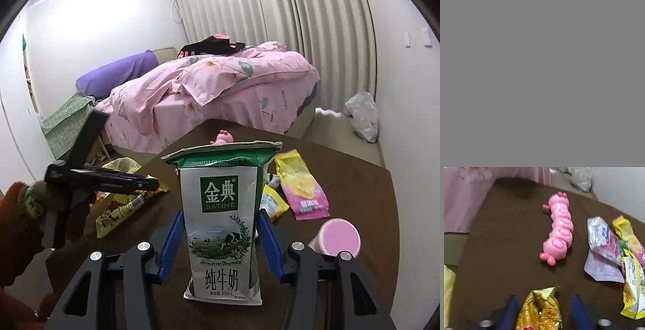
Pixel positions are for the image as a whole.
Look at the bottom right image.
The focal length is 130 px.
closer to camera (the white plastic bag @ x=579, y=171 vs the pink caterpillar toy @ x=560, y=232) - The pink caterpillar toy
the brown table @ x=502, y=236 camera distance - 17.8 centimeters
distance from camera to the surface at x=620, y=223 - 25.5 centimeters
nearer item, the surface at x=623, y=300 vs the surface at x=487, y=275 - The surface at x=487, y=275
